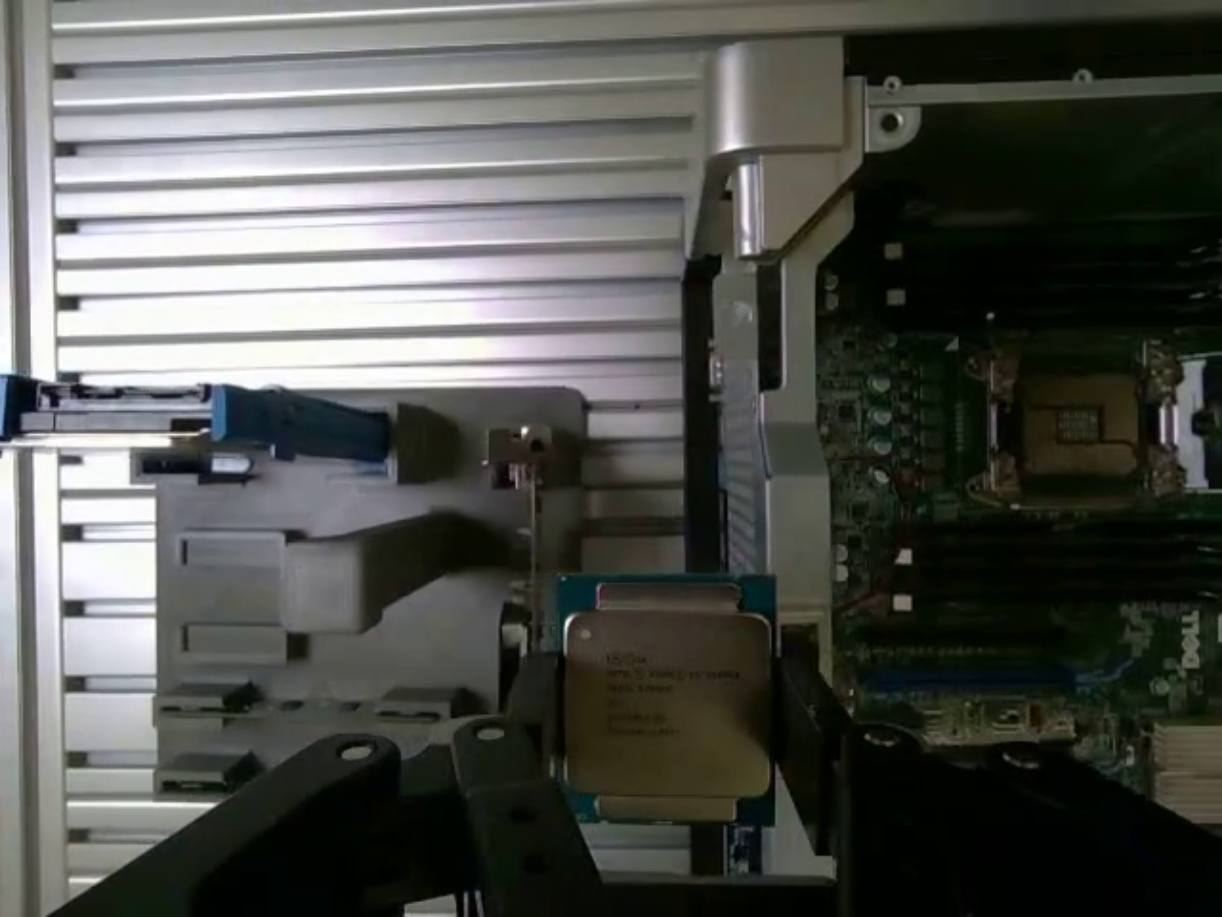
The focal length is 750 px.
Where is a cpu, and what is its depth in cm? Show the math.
Position in the image: (667, 698)
Endpoints: (667, 577), (667, 820)
Size in pixels = 820 - 577 = 243 px
True size: about 4.4 cm
Distance from the camera = focal length * true size / size in pixels = 750 * 4.4 / 243 = 13.6 cm
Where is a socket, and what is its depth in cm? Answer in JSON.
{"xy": [1081, 425], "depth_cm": 34.0}
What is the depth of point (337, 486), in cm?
37.0
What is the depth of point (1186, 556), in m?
0.34
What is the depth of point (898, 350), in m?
0.35
